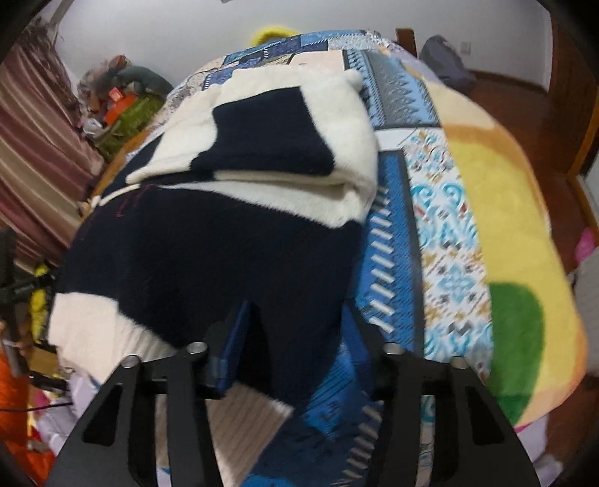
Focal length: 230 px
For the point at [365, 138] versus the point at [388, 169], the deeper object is the point at [388, 169].
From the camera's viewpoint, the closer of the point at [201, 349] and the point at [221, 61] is the point at [201, 349].
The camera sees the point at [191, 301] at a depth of eleven centimetres.
